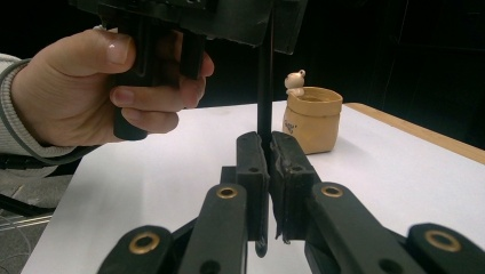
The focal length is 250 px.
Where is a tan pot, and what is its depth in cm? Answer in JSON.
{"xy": [313, 120], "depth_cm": 32.3}
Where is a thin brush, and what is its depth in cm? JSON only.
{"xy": [264, 86], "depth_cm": 8.4}
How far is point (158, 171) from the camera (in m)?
0.301
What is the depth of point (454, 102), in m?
1.197
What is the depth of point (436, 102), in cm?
123.6
